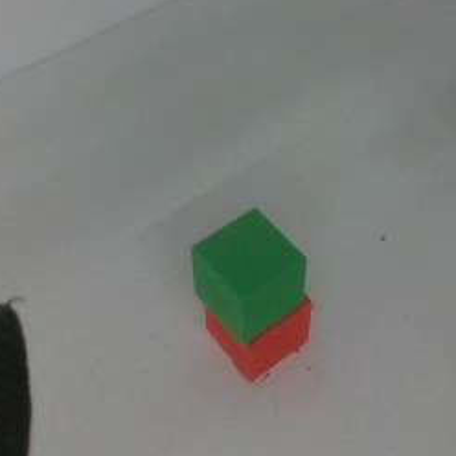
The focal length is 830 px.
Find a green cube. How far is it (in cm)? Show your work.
Position in the image: (249, 263)
Opposite edges: (218, 230), (281, 318)
Apparent size = √((281 − 218)² + (318 − 230)²) = 108 px
Real size ≈ 6.8 cm
Distance = focal length × real size ÷ apparent size = 830 × 6.8 ÷ 108 = 52.3 cm
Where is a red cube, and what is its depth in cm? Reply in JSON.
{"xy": [282, 339], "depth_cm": 54.0}
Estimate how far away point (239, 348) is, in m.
0.528
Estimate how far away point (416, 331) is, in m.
0.579
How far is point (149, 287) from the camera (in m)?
0.607
